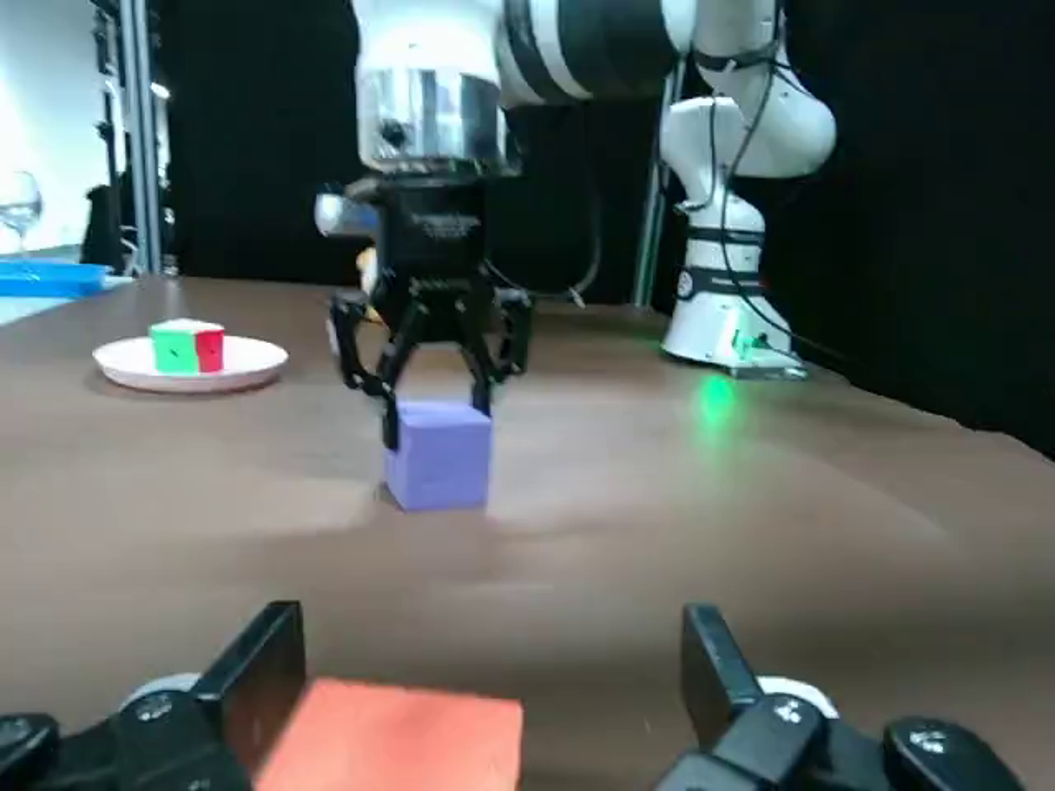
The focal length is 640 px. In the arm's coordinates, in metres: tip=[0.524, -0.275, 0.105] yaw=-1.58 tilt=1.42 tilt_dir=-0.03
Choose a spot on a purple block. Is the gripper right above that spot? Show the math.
Purple block: pixel (439, 455)
Going straight down, the gripper lands at: (487, 741)
Gap right in the image ≈ -0.049 m
Gap up in the image ≈ 0.255 m
Image right, in the arm's axes = (cos(yaw), sin(yaw)) = (cos(-1.58), sin(-1.58)) = (-0.009, -1.000)
Image up, in the arm's axes = (-sin(yaw), cos(yaw)) = (1.000, -0.009)
Move = gap right × image right + gap up × image up = -0.049 × (-0.009, -1.000) + 0.255 × (1.000, -0.009) = (0.255, 0.047) m
Goal = tip + move = (0.524, -0.275) + (0.255, 0.047) = (0.779, -0.228) m
Length of the move = √(0.255² + 0.047²) = 0.259 m
Lined up (within 0.02 m)? 0.259 ≥ 0.02, so no
